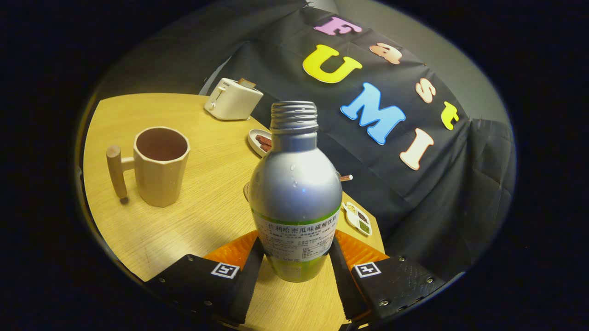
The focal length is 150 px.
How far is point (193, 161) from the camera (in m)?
0.300
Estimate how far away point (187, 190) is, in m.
0.230
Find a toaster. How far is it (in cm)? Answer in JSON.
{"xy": [232, 99], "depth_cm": 49.8}
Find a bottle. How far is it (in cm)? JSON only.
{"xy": [294, 192], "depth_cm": 7.8}
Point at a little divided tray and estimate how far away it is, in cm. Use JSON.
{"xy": [358, 216], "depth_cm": 50.6}
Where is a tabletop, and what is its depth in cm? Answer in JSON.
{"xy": [183, 220], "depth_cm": 18.1}
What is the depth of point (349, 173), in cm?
80.4
